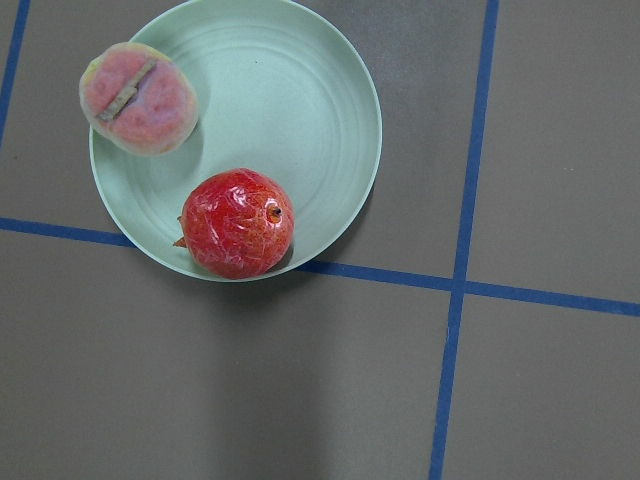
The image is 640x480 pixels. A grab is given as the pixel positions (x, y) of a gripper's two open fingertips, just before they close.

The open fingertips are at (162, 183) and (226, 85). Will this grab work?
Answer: No

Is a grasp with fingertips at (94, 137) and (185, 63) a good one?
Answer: Yes

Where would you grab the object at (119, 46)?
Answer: [[105, 150], [183, 59]]

